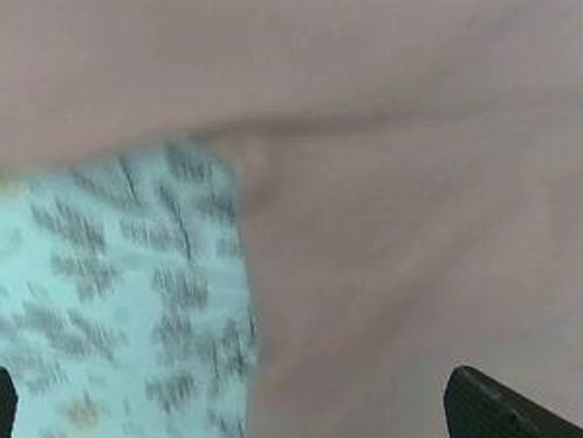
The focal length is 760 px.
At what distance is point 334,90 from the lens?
0.724ft

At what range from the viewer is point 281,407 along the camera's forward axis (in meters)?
0.255

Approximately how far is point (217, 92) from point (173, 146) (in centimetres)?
2.1

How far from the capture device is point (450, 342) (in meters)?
0.243

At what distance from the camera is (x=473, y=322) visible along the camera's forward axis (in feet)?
0.788

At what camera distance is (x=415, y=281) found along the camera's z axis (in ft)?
0.778

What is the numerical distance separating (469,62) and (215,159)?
0.077 metres

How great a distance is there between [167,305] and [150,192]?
0.125 feet

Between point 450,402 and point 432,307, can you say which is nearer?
point 450,402

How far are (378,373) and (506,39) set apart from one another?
0.108 m

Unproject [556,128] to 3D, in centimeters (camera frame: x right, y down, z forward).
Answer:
(7.3, -2.5, 22.0)

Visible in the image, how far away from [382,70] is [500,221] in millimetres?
57

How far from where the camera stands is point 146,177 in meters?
0.233

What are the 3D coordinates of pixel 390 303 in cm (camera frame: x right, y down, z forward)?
(3.1, 2.7, 24.0)

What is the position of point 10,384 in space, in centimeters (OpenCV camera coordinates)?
(-5.5, 3.2, 14.3)

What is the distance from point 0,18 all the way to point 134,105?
1.81 inches

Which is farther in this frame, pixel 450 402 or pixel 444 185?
pixel 444 185

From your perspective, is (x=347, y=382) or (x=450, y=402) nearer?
(x=450, y=402)

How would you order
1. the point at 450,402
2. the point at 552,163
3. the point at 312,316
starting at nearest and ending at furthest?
the point at 450,402, the point at 552,163, the point at 312,316

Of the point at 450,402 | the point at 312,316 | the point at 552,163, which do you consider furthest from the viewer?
the point at 312,316

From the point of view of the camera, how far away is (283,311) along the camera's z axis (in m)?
0.244

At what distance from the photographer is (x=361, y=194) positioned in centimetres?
23.0

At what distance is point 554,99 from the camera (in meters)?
0.217
